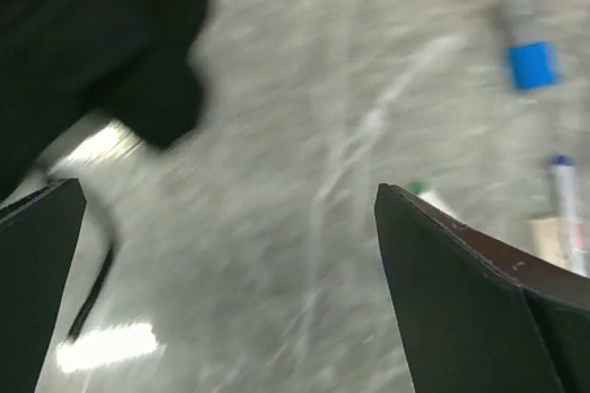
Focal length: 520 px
**Question:** If the gripper's shell got scuffed by the beige eraser at pixel <544, 231>, which side, left or right in the camera's view, would the scuff least likely be on?
**Answer:** Left.

**Question:** In the camera image, which side of the beige eraser at pixel <544, 231>, right or left, is the one farther from the gripper?
**Answer:** Right.

